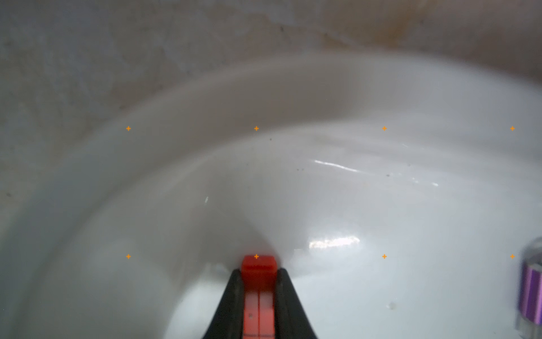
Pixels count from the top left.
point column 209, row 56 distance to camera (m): 0.076
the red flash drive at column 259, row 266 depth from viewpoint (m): 0.082
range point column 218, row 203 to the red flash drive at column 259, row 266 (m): 0.031
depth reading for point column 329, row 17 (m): 0.072
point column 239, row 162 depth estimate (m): 0.083
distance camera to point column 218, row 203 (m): 0.086
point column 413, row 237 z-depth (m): 0.086
